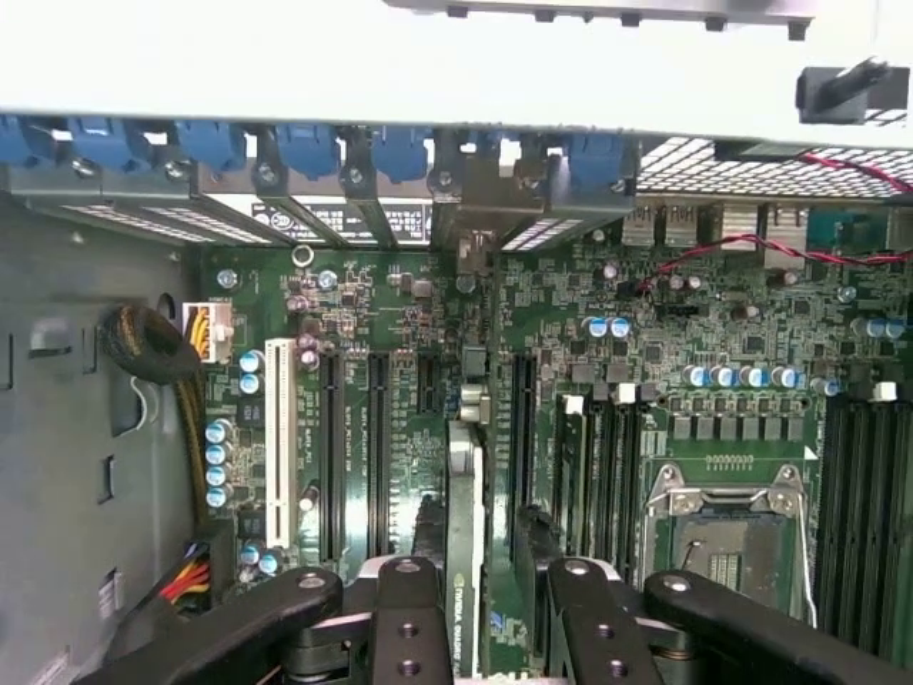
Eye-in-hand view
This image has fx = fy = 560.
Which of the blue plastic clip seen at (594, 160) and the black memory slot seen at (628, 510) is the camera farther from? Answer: the black memory slot
